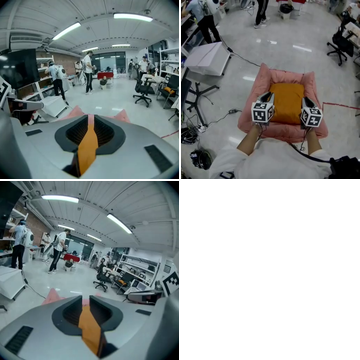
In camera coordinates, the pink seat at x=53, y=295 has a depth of 36 centimetres.
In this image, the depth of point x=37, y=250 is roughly 212 centimetres.
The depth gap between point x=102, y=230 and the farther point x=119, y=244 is 97 centimetres.
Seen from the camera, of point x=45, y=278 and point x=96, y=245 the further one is point x=96, y=245.
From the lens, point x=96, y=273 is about 384 centimetres away.
